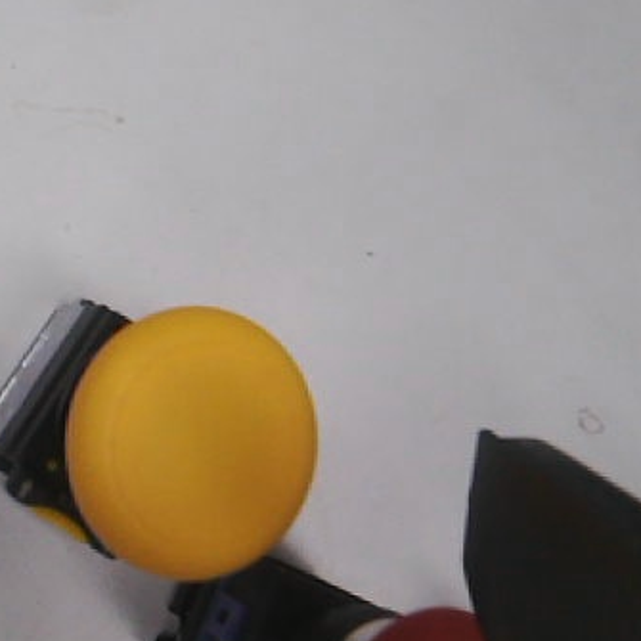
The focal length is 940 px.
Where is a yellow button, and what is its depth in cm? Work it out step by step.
Location: (192, 425)
Endpoints: (191, 309), (191, 578)
Apparent size = 578 − 309 = 269 px
True size ≈ 3.9 cm
Depth = focal length × true size / apparent size = 940 × 3.9 / 269 = 13.6 cm
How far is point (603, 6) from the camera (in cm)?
27.4
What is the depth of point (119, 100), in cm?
21.5
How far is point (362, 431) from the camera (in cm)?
23.3
